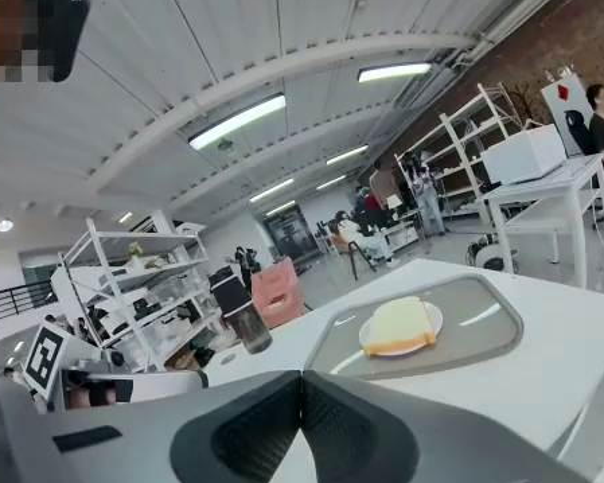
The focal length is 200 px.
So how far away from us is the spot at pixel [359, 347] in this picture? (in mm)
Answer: 326mm
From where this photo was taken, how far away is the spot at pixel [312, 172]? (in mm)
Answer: 5397mm
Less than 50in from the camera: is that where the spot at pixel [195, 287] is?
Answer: no
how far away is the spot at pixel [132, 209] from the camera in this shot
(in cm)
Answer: 270.0cm
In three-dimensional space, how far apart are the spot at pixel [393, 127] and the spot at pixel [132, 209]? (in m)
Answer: 5.975m
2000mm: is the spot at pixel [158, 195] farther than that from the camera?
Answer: yes
